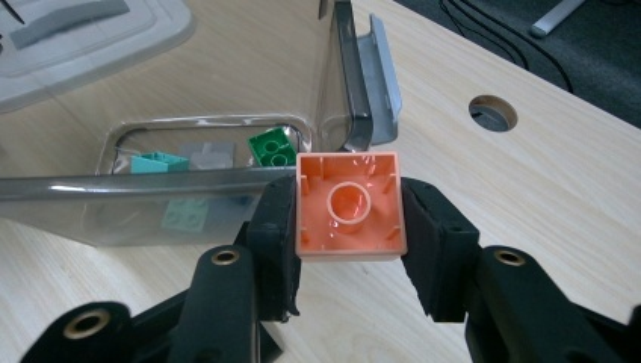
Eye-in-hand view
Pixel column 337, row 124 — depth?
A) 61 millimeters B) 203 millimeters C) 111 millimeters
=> B
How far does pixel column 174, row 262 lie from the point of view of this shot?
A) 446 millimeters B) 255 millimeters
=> B
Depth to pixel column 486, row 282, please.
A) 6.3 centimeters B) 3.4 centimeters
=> A
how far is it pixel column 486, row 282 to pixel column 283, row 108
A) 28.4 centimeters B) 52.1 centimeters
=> A
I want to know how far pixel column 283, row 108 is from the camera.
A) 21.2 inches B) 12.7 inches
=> B
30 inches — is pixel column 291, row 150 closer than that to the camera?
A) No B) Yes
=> B
